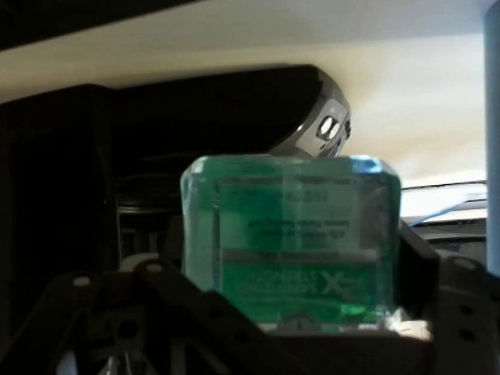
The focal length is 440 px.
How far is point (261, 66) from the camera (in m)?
0.23
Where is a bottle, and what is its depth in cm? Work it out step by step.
Pixel: (289, 217)
Endpoints: (185, 242), (397, 243)
Apparent size = √((397 - 185)² + (243 - 242)²) = 212 px
True size ≈ 6.6 cm
Distance from the camera = focal length · true size / apparent size = 440 · 6.6 / 212 = 13.7 cm
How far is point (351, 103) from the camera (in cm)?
29.8
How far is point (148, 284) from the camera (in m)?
0.11
